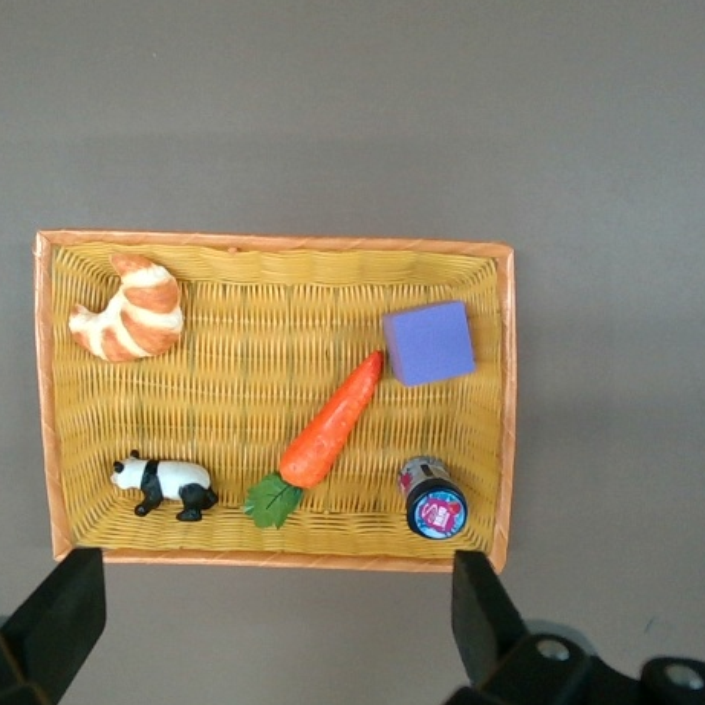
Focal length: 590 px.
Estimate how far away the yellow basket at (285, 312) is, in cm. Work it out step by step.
Physical span ≈ 39.6 cm
Opposite edges: (40, 394), (514, 408)
Span in the image = √((514 - 40)² + (408 - 394)²) = 474 px
Depth = focal length × physical span / span in the image = 590 × 39.6 / 474 = 49.3 cm
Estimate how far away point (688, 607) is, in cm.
58.5
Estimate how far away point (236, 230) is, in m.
0.543
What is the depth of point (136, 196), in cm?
53.9
